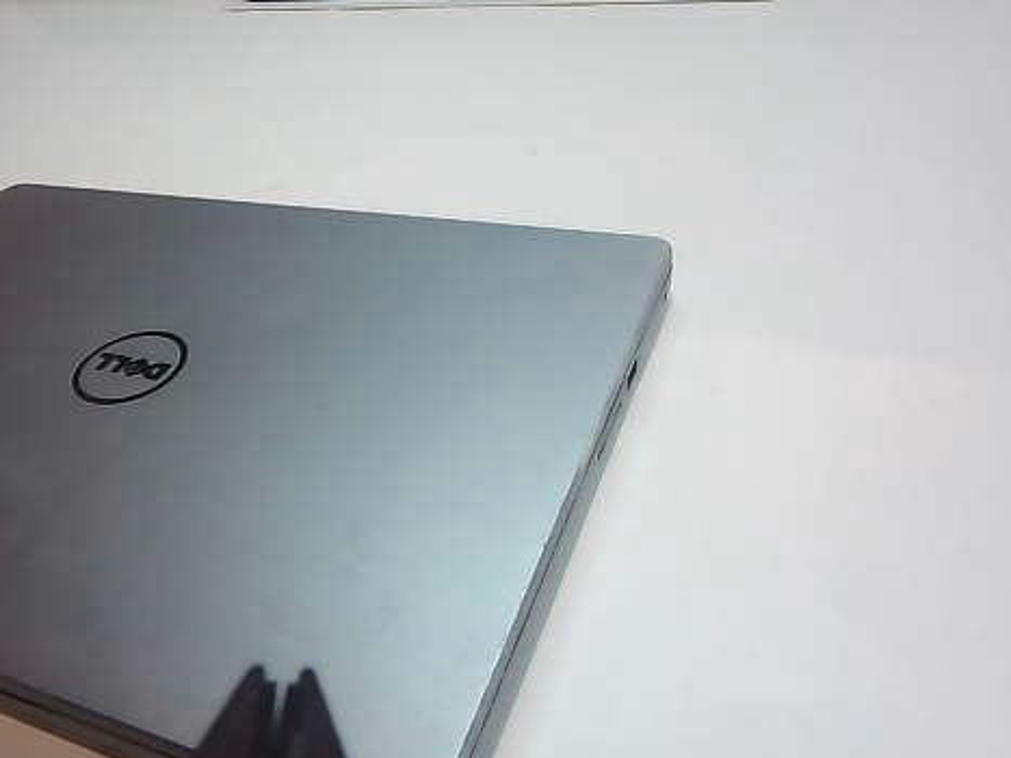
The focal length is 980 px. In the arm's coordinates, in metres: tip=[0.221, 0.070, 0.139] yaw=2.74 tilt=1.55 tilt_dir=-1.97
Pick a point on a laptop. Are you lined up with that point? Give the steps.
Laptop: at (237, 436)
Spot straight below the gripper: below the picture
Gap right in the picture: about -0.051 m
Gap up in the picture: about 0.169 m
Picture right, in the arm's axes = (cos(yaw), sin(yaw)) = (cos(2.74), sin(2.74)) = (-0.920, 0.391)
Picture up, in the arm's axes = (-sin(yaw), cos(yaw)) = (-0.391, -0.920)
Move = gap right * picture right + gap up * picture up = -0.051 * (-0.920, 0.391) + 0.169 * (-0.391, -0.920) = (-0.019, -0.175) m
Target = tip + move = (0.221, 0.070) + (-0.019, -0.175) = (0.202, -0.105) m
Length of the move = sqrt((-0.019)^2 + (-0.175)^2) = 0.176 m
Lined up (within 0.02 m)? 0.176 >= 0.02, so no
